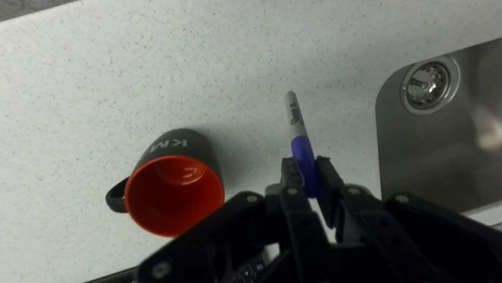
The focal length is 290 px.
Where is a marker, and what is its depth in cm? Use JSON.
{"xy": [302, 150], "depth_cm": 17.9}
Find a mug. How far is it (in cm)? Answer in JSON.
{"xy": [170, 193], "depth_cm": 32.7}
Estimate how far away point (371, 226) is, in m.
0.096
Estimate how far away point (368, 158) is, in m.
0.387
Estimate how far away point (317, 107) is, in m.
0.346
